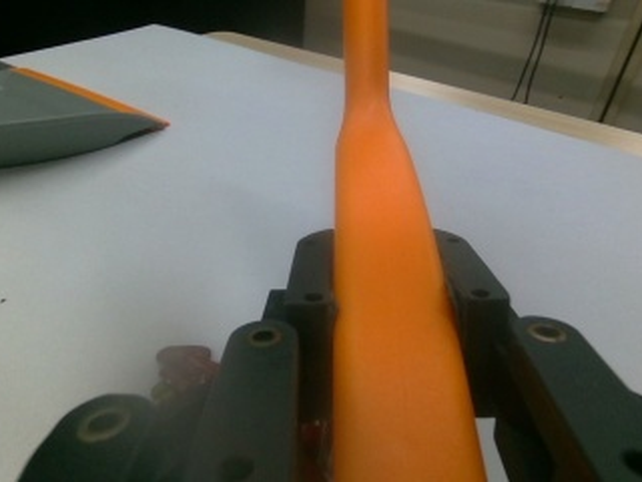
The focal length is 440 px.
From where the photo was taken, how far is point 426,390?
0.068 metres

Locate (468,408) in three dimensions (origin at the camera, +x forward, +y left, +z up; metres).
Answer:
(0.067, -0.023, -0.026)

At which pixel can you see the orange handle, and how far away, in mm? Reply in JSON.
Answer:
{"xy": [386, 250], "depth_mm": 90}

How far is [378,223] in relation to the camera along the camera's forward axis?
0.308ft

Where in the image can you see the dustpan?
(5, 121)

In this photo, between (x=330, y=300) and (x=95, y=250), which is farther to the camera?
(x=95, y=250)

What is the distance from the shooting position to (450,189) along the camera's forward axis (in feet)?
0.795

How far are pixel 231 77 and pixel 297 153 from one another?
0.497 feet

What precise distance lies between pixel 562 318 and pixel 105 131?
10.37 inches

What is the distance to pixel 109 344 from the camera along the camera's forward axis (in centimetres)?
15.8

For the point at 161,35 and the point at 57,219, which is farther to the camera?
the point at 161,35

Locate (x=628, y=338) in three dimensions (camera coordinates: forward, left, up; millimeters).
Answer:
(161, -118, -37)

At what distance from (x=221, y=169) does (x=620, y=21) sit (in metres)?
1.273

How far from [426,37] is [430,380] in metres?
1.461

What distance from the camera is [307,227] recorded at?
21.3 centimetres

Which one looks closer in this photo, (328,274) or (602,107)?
(328,274)

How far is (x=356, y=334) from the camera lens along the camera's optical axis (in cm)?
7.7

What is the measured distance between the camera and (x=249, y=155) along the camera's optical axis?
270 mm

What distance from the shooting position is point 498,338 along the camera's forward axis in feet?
0.244
